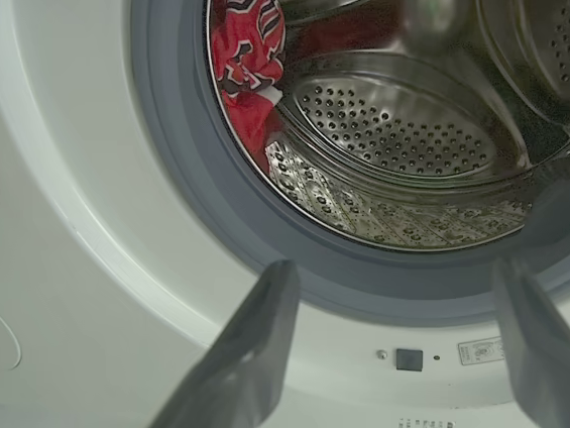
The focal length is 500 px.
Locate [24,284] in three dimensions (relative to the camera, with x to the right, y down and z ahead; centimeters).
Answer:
(-20.1, 5.7, 44.3)

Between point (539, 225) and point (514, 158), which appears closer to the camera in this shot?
point (539, 225)

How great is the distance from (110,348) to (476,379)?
310 millimetres

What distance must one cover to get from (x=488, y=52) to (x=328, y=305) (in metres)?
0.425

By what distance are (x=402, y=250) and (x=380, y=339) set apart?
7.7 centimetres

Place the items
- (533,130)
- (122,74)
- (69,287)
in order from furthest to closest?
(533,130) → (69,287) → (122,74)

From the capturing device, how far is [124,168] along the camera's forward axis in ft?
1.251

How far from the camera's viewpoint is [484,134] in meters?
0.679

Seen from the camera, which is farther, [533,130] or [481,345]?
[533,130]

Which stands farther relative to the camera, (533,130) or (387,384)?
(533,130)

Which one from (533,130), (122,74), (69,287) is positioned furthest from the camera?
(533,130)

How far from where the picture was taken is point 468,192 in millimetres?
724

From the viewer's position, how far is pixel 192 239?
0.398 meters

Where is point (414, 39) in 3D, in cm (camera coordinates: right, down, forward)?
(16.7, -22.9, 64.7)

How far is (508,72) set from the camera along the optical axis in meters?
0.613

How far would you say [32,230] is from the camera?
0.408 m

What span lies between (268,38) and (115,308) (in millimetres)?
260

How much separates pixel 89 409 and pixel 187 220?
9.94 inches

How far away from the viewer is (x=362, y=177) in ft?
2.463

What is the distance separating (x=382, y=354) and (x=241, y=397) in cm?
34.0

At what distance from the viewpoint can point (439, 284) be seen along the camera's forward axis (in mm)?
375

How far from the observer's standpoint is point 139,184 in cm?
38.6

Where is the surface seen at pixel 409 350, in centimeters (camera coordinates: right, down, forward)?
(9.9, 11.3, 39.3)
